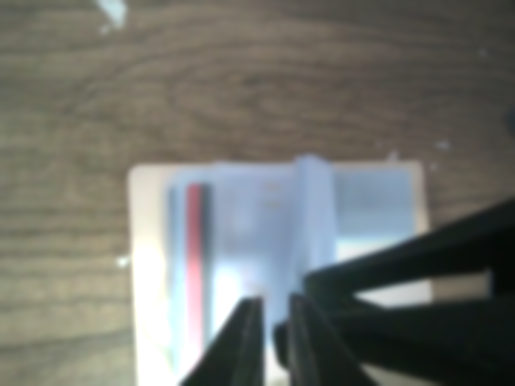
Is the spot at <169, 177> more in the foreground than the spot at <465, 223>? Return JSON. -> {"value": false}
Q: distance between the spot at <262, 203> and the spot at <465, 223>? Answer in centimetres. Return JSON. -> {"value_cm": 9.0}
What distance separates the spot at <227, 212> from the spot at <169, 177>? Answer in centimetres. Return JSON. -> {"value_cm": 3.1}
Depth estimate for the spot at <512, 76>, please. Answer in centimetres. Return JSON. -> {"value_cm": 24.6}
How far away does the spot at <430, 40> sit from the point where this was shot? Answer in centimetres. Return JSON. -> {"value_cm": 22.6}
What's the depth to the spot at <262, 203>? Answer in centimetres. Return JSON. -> {"value_cm": 17.9}
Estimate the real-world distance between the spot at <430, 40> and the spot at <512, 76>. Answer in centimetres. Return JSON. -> {"value_cm": 7.2}
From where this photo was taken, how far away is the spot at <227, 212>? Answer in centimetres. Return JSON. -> {"value_cm": 17.3}
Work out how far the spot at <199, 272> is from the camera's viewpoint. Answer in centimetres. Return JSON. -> {"value_cm": 16.8}
